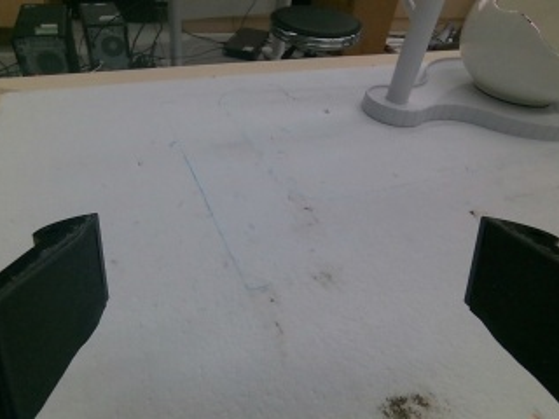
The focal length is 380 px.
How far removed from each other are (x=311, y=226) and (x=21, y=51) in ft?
4.88

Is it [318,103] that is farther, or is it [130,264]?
[318,103]

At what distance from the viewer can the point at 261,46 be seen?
198.8 centimetres

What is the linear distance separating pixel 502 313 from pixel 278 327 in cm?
11.8

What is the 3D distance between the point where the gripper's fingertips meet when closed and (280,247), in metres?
0.11

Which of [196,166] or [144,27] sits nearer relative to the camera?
[196,166]

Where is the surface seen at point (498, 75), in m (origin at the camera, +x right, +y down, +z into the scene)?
(0.205, -0.126, 0.372)

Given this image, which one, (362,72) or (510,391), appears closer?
(510,391)

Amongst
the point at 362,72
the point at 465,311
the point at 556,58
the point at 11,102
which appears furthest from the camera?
the point at 362,72

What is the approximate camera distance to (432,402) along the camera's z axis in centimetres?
16.8

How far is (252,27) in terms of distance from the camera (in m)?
2.23

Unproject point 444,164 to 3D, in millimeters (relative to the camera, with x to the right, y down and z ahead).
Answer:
(135, -37, 324)

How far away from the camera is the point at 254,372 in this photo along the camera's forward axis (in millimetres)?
165

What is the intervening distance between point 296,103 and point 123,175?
0.629 feet

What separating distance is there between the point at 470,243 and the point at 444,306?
63 mm

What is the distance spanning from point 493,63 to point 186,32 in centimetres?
208.5

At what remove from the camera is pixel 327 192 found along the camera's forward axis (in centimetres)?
27.3

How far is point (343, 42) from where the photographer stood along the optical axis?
125.9 cm

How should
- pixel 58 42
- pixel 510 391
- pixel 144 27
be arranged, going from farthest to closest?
pixel 144 27, pixel 58 42, pixel 510 391

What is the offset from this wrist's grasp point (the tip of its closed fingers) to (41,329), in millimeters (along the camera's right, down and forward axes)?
(-40, 12, -54)

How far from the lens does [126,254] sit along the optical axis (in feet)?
0.67

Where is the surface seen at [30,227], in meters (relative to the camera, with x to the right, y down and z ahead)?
(-0.144, 0.011, 0.207)

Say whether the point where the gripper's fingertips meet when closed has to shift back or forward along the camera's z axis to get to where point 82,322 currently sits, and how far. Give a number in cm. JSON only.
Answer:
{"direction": "back", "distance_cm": 3.9}

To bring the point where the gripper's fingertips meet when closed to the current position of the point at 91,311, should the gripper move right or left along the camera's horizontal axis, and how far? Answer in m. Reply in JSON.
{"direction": "left", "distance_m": 0.040}

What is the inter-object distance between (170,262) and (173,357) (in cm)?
5.6

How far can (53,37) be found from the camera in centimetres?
126.0

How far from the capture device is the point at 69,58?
4.376 feet
